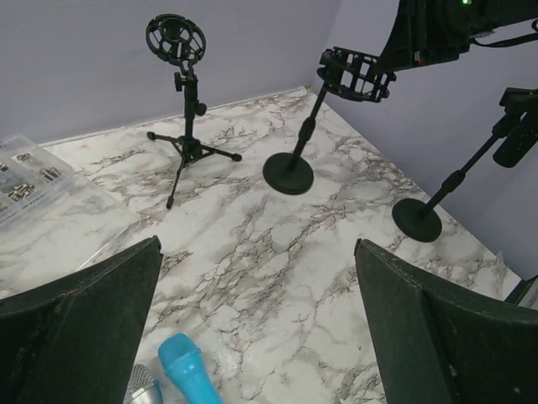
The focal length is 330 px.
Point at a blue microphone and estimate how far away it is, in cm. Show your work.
Position in the image: (181, 361)
Endpoints: (172, 381), (204, 366)
Apparent size = √((204 - 172)² + (381 - 366)²) = 35 px
True size ≈ 4.0 cm
Distance = focal length · true size / apparent size = 330 · 4.0 / 35 = 37.7 cm
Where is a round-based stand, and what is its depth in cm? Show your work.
Position in the image: (424, 229)
Endpoints: (399, 202), (436, 239)
Apparent size = √((436 - 399)² + (239 - 202)²) = 52 px
True size ≈ 10.6 cm
Distance = focal length · true size / apparent size = 330 · 10.6 / 52 = 67.3 cm
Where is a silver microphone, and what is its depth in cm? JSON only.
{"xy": [143, 387], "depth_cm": 36.6}
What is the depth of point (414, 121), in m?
0.788
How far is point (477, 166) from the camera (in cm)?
71.3
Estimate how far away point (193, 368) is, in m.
0.393
